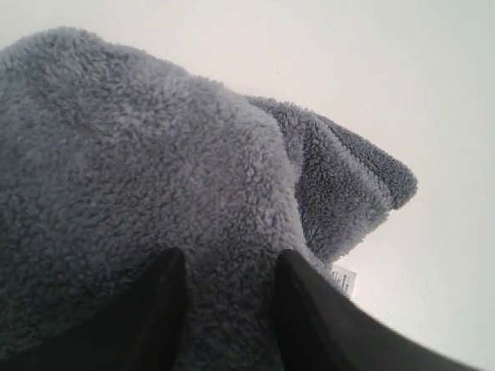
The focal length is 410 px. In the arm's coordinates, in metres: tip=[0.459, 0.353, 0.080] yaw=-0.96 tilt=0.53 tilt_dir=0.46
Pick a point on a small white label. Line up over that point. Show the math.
Small white label: at (343, 280)
Going straight down, the gripper lands at: (230, 301)
Error right in the picture ≈ 0.023 m
Error up in the picture ≈ 0.008 m
Picture right, in the arm's axes = (cos(yaw), sin(yaw)) = (cos(-0.96), sin(-0.96)) = (0.574, -0.819)
Picture up, in the arm's axes = (-sin(yaw), cos(yaw)) = (0.819, 0.574)
Move = error right × picture right + error up × picture up = 0.023 × (0.574, -0.819) + 0.008 × (0.819, 0.574) = (0.020, -0.014) m
Goal = tip + move = (0.459, 0.353) + (0.020, -0.014) = (0.479, 0.339) m
Distance to move = √(0.020² + (-0.014)²) = 0.024 m
Lined up already (within 0.02 m)? 0.024 ≥ 0.02, so no
